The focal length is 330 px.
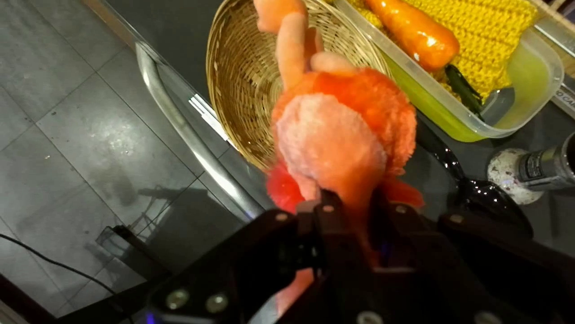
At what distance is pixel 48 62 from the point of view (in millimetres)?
1346

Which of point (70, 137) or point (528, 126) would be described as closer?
point (528, 126)

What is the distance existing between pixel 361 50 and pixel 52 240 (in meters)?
1.327

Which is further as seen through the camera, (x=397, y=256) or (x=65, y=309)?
(x=65, y=309)

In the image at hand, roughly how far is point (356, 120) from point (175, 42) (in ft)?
1.092

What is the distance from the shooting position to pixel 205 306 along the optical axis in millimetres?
82

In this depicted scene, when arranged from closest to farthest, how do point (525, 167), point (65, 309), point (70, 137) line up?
1. point (525, 167)
2. point (65, 309)
3. point (70, 137)

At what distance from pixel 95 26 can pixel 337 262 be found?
1.652 meters

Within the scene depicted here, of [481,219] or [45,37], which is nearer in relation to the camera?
[481,219]

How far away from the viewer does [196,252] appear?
3.981 feet

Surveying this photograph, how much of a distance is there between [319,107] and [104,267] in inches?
51.28

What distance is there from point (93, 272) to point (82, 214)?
0.213m

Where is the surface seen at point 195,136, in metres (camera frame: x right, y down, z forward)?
(-0.130, -0.036, 0.462)

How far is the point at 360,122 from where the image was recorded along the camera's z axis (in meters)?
0.141

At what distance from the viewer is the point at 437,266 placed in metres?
0.090

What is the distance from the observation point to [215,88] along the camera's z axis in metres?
0.319

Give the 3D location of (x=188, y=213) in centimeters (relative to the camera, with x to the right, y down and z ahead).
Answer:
(-37.6, 19.3, 124.3)

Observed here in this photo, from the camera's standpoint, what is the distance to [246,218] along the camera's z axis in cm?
124.4

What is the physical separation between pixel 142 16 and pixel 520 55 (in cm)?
42.4

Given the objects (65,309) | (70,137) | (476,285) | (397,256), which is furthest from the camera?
(70,137)

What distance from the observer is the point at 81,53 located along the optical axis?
136.1 cm

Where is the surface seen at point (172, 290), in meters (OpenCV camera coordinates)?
(-0.030, 0.033, 0.085)

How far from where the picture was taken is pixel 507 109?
355 millimetres
